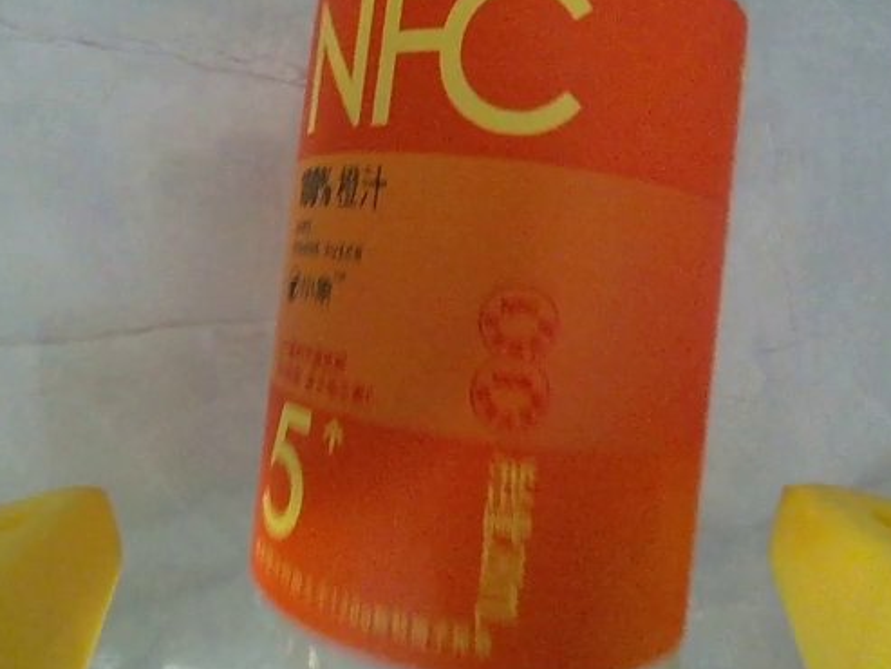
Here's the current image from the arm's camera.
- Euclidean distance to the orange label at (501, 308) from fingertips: 38 millimeters
